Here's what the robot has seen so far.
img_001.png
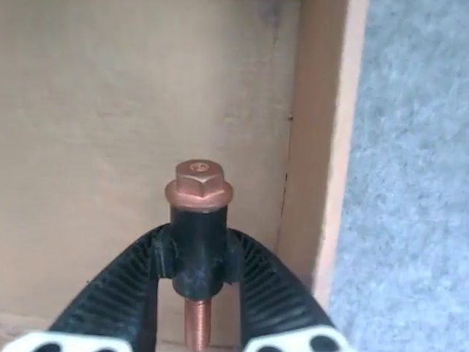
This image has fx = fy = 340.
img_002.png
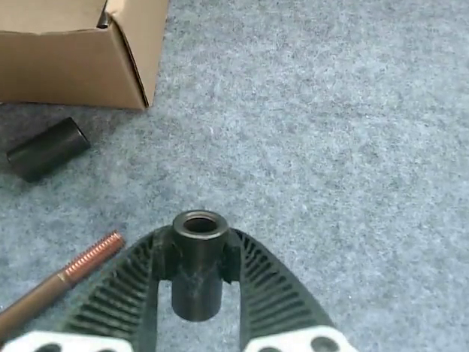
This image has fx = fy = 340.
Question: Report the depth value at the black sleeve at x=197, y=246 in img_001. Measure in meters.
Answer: 0.11

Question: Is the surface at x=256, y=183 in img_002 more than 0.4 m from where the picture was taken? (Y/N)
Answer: N

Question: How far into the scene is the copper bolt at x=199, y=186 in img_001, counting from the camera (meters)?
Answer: 0.10

